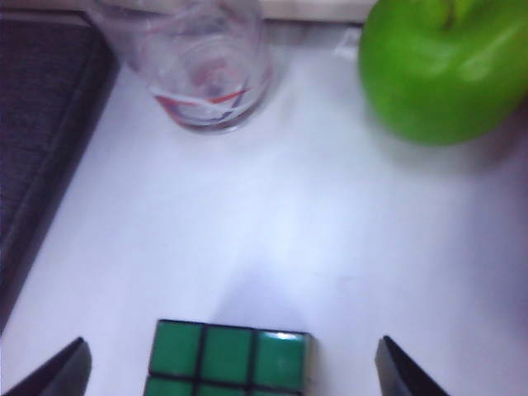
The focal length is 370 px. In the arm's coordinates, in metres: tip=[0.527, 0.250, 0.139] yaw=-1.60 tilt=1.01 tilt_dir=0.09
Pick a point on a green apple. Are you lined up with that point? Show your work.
Green apple: pixel (445, 69)
Going straight down, the gripper lands at: (274, 356)
Error right in the image ≈ 0.077 m
Error up in the image ≈ 0.110 m
Image right, in the arm's axes = (cos(yaw), sin(yaw)) = (cos(-1.60), sin(-1.60)) = (-0.029, -1.000)
Image up, in the arm's axes = (-sin(yaw), cos(yaw)) = (1.000, -0.029)
Move = error right · image right + error up · image up = 0.077 · (-0.029, -1.000) + 0.110 · (1.000, -0.029) = (0.108, -0.080) m
New position = tip + move = (0.527, 0.250) + (0.108, -0.080) = (0.635, 0.170) m
Length of the move = √(0.108² + (-0.080)²) = 0.134 m
Lined up (within 0.02 m)? 0.134 ≥ 0.02, so no
